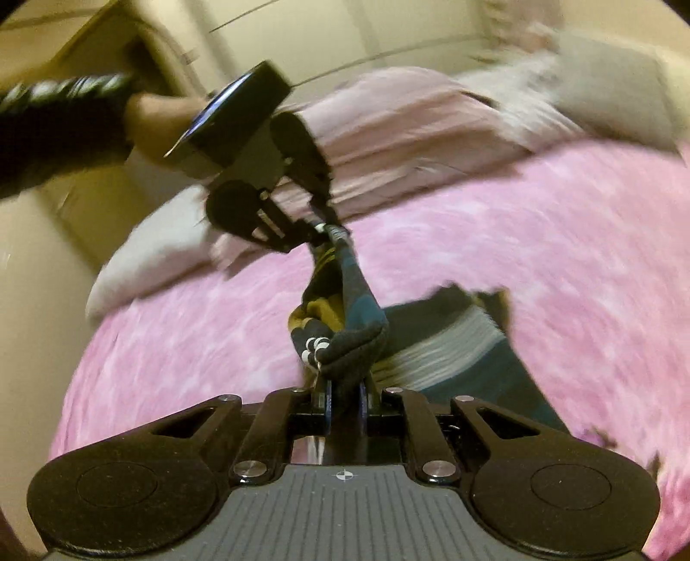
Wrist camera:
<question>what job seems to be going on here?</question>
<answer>it looks like someone is using two grippers to handle a piece of clothing on a bed, maybe to fold it.</answer>
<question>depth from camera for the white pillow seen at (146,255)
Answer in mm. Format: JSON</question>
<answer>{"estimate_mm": 835}</answer>
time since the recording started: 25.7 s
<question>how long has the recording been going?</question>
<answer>25.7 seconds</answer>
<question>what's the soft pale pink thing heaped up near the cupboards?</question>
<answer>it looks like a folded quilt or blanket.</answer>
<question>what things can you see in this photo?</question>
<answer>there's a bed with a pink patterned cover, pillows, folded pink bedding, a dark striped piece of clothing, two black grippers and pale cupboards behind.</answer>
